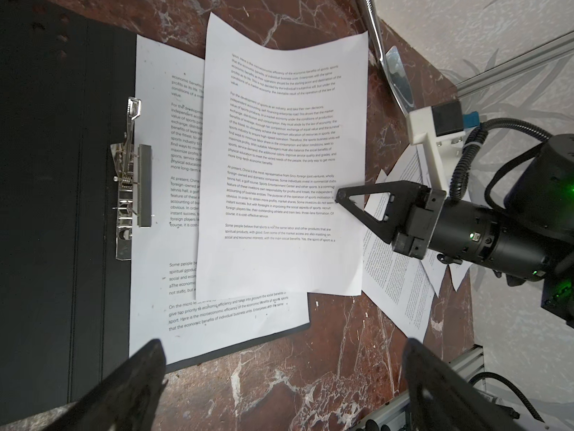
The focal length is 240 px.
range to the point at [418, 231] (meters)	0.234
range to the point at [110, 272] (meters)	0.210
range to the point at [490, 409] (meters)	0.062
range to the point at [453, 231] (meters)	0.241
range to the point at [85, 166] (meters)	0.205
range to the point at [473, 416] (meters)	0.061
